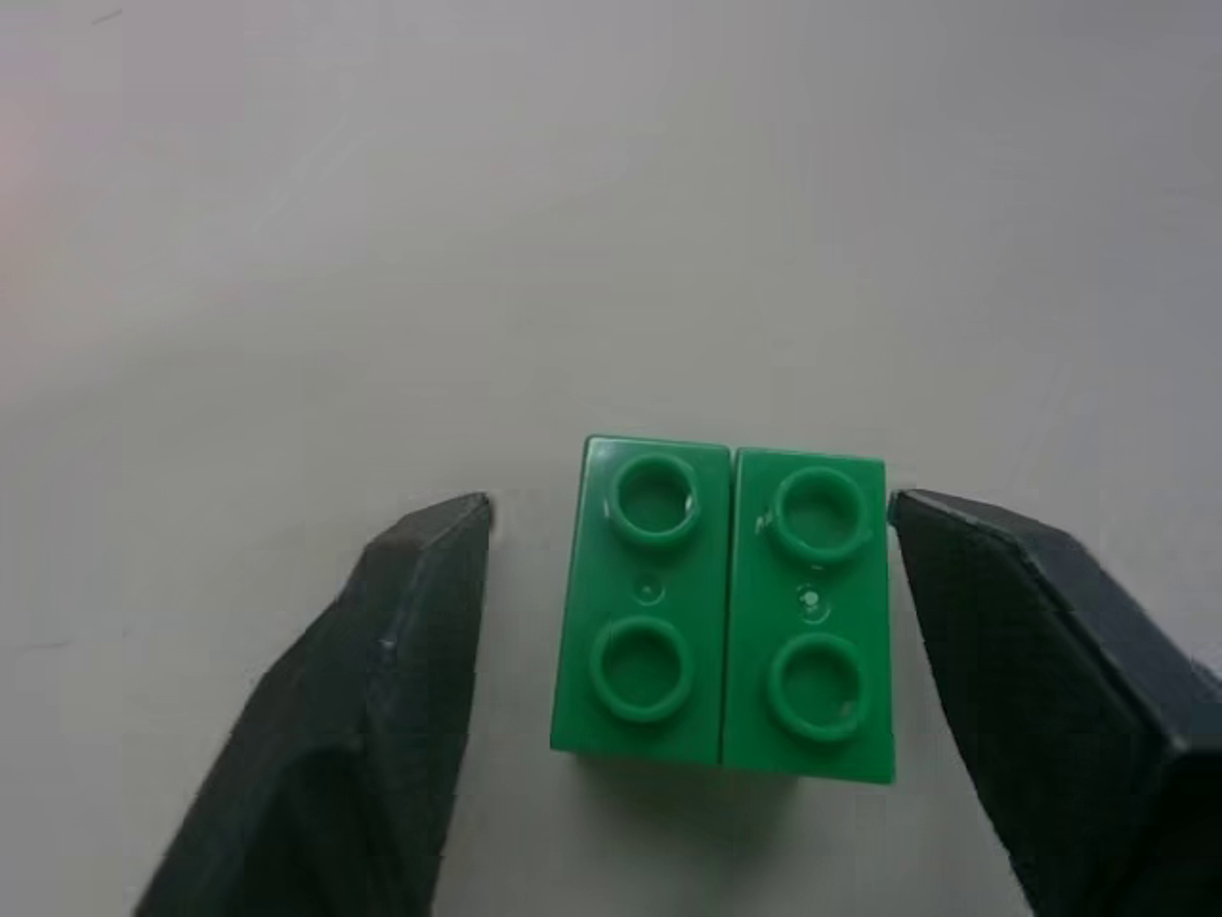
(1) Would the green cube at (642, 644) make it through a 40 mm-wide passage? True or false?
Solution: True
(2) What is the true length of the green cube at (642, 644), not its size in pixels in mm? Answer in a sentence.
Solution: At its longest, the green cube at (642, 644) measures roughly 35 mm.
